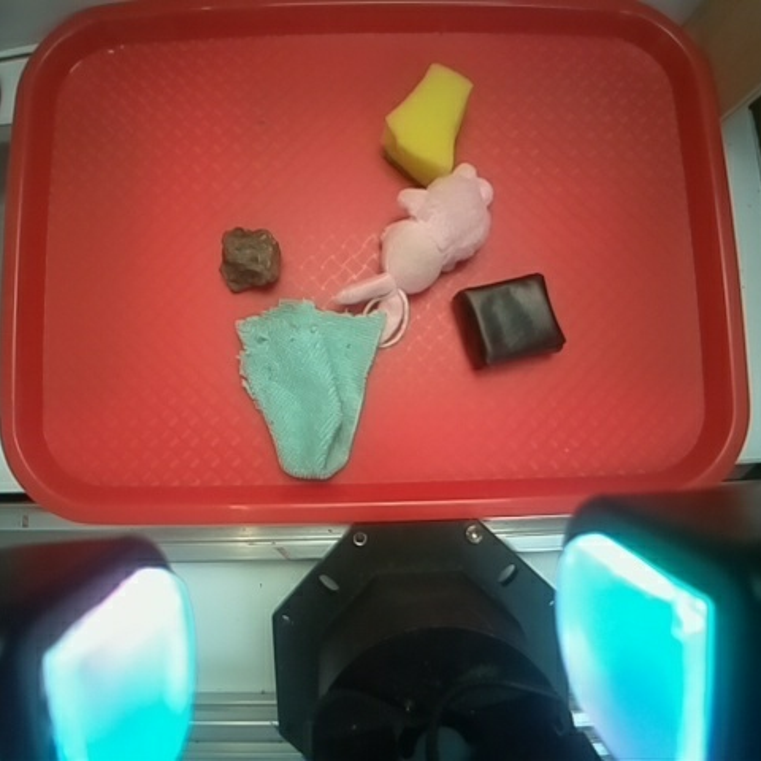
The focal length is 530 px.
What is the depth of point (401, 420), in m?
0.283
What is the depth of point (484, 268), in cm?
29.0
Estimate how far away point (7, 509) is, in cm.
28.1
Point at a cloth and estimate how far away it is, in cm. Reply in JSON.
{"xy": [306, 382], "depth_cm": 26.5}
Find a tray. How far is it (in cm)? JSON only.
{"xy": [121, 191], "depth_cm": 28.6}
